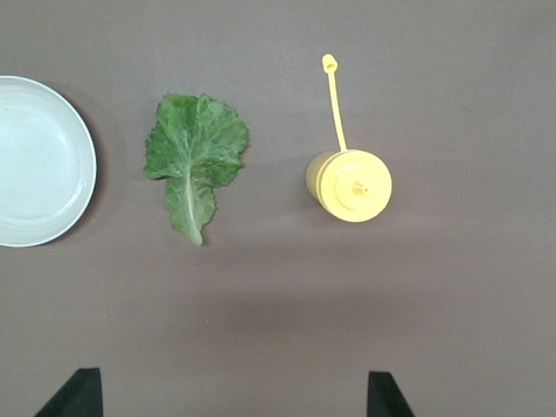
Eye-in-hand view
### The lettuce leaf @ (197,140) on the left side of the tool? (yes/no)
yes

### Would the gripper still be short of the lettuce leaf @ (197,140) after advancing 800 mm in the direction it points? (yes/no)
no

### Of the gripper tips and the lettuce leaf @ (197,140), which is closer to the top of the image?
the lettuce leaf @ (197,140)

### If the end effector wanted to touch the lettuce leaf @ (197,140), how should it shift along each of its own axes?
69 mm to the left / 107 mm up / 382 mm forward

